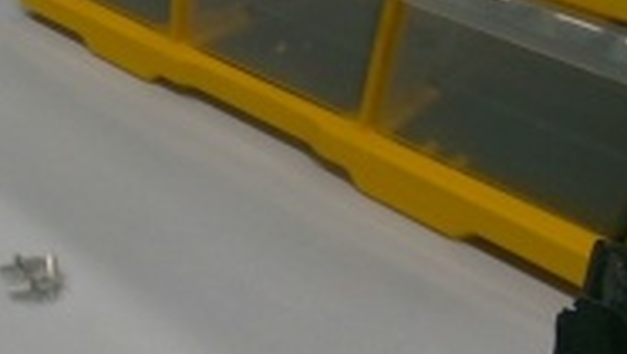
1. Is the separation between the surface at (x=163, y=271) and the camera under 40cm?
Yes
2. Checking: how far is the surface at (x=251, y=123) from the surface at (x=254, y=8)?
About 6.0cm
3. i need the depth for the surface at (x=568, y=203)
About 31.0cm
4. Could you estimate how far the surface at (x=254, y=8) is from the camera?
About 36.3cm
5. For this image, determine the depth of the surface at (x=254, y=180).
About 35.0cm
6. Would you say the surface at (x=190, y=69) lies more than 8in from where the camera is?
Yes
